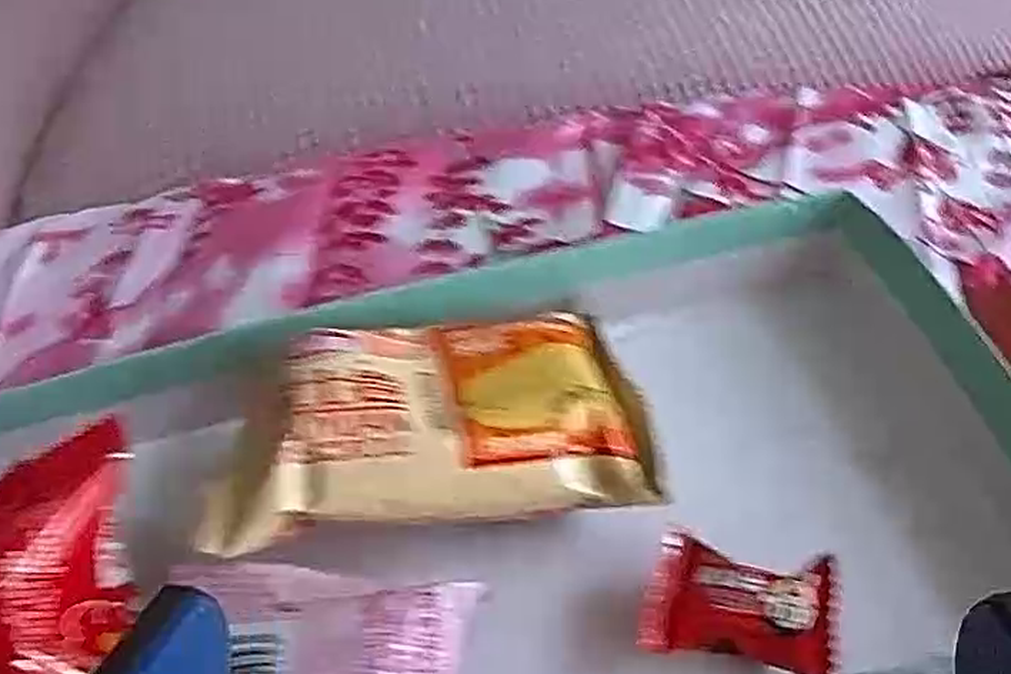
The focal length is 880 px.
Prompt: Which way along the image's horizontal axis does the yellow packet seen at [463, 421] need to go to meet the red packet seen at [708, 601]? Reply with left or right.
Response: right

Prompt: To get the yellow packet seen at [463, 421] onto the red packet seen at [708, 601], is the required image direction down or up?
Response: down

